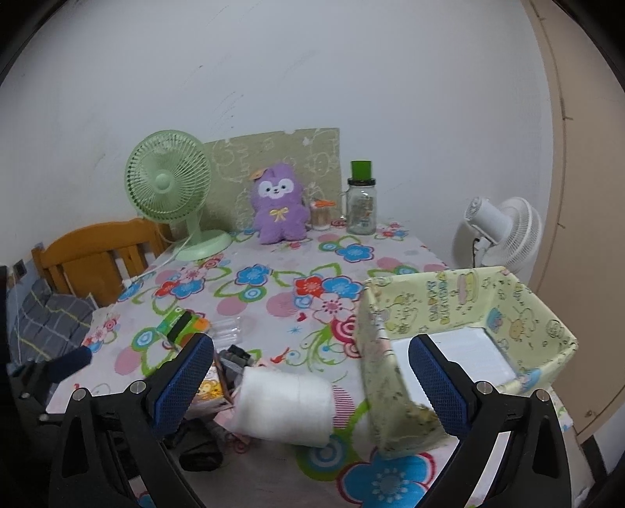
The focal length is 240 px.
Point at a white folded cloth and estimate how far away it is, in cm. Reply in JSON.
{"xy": [283, 406], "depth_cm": 18.4}
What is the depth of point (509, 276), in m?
0.216
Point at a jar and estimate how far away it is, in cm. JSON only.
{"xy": [361, 207], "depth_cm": 56.6}
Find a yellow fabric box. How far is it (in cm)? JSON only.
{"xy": [508, 297], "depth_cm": 21.5}
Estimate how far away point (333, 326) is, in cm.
31.8
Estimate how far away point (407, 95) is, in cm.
54.8
